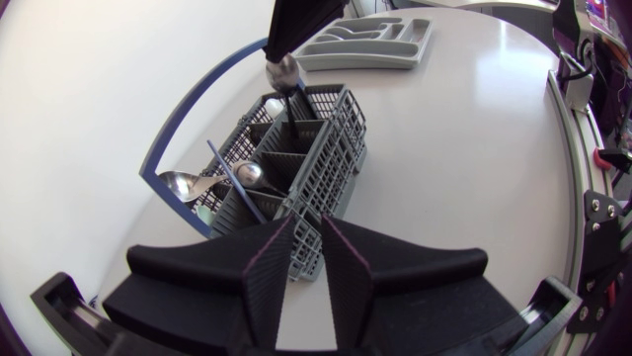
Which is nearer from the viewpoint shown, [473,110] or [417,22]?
[473,110]

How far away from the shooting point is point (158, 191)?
15.1cm

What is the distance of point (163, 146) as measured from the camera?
153 millimetres

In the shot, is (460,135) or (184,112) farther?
(460,135)

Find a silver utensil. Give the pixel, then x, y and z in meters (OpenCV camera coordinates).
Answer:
(286, 72), at (-0.016, -0.070, 0.168)

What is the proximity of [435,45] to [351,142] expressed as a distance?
0.422 meters

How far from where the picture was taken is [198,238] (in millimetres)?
368

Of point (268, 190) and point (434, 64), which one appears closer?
point (268, 190)

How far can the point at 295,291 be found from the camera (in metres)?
0.240

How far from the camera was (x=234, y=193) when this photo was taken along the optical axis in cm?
22.0

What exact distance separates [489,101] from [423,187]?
0.706ft

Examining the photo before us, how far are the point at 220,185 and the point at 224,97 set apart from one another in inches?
22.31

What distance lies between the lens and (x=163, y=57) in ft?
1.733

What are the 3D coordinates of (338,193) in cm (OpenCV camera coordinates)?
(3.7, 3.8, 26.0)

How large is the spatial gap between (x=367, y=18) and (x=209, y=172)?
2.225 ft

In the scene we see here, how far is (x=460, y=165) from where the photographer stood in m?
0.246

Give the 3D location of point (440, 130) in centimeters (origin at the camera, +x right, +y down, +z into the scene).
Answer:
(20.4, -4.7, 29.5)

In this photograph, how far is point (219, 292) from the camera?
0.119 ft
